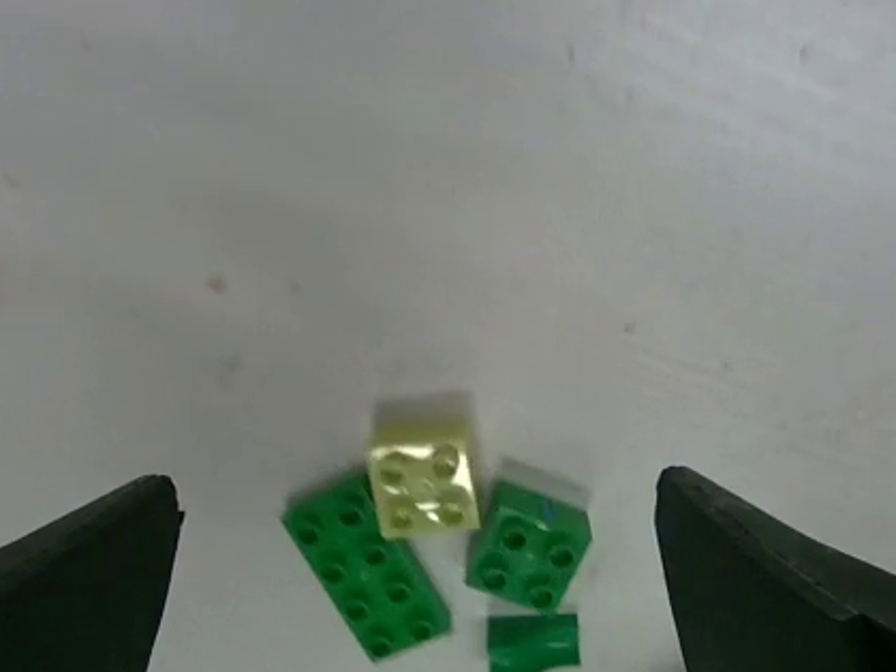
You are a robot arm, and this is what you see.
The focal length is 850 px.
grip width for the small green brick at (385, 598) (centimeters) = 3.3
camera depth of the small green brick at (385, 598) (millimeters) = 283
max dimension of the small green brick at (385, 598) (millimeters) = 64
